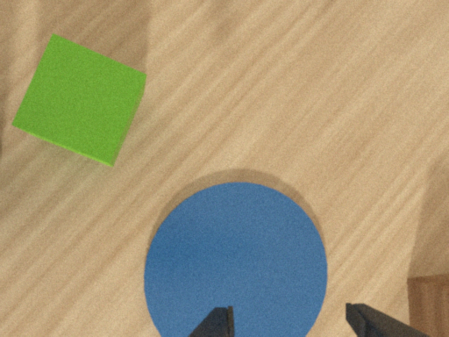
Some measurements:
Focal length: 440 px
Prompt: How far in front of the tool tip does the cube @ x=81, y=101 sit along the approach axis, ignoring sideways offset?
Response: 0.020 m

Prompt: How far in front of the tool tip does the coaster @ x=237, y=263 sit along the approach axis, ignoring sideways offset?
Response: 0.063 m

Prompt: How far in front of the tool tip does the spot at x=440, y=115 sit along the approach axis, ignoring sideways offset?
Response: 0.101 m

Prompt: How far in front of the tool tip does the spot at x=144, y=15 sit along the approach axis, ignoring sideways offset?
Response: 0.070 m

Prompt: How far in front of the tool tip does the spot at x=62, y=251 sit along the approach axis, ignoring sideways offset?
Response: 0.050 m

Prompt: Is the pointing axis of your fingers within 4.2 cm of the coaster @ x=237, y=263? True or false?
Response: true

